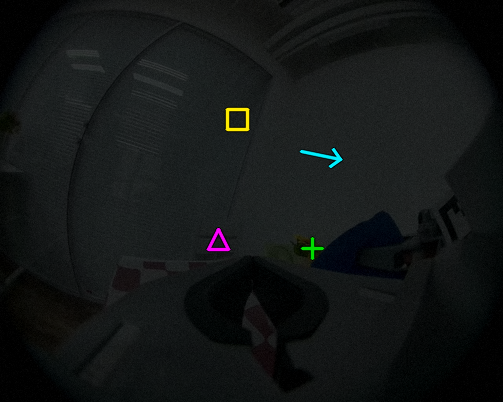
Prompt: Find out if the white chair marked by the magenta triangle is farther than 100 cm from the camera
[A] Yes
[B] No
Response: B

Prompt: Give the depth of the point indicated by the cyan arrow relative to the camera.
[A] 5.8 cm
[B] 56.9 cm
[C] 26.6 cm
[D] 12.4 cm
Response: B

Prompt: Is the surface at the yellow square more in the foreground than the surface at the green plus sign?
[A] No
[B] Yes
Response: A

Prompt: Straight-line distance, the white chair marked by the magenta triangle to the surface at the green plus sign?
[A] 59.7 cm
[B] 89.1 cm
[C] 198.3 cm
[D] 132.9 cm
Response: A

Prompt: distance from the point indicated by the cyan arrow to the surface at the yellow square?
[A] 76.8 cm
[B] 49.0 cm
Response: A

